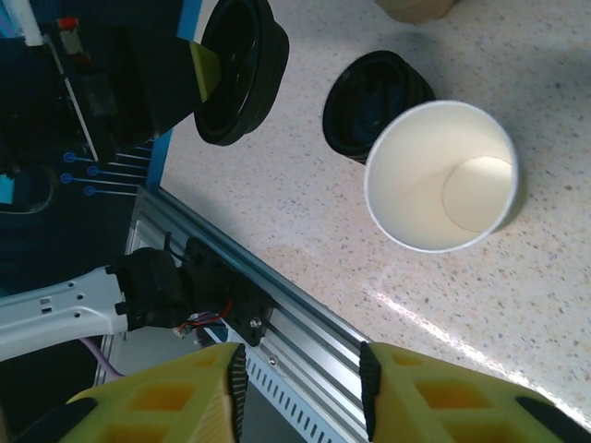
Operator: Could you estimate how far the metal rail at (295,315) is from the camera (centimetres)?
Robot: 42.2 centimetres
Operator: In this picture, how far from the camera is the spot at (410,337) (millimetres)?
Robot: 328 millimetres
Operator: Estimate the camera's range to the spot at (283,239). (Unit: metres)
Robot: 0.438 metres
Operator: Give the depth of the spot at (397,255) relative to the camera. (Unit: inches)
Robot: 13.3 inches
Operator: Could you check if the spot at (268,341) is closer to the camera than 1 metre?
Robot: yep
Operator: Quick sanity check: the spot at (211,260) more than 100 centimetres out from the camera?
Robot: nope
